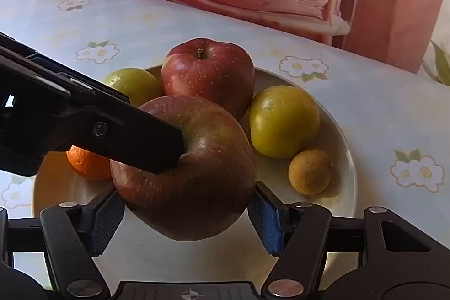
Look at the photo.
### To have a horizontal scan of the image reach the yellow fruit at column 284, row 113 before the dark red apple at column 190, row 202, should it begin at the right or left edge?
right

### Towing the dark red apple and the yellow fruit at column 284, row 113 away from the lens together, is the yellow fruit at column 284, row 113 the trailing one?
no

### Would denying that the dark red apple is to the right of the yellow fruit at column 284, row 113 be a mistake?
no

### If a depth map placed the dark red apple at the distance where the yellow fruit at column 284, row 113 really is, would the mapped distance for the dark red apple be too high or too low?
too high

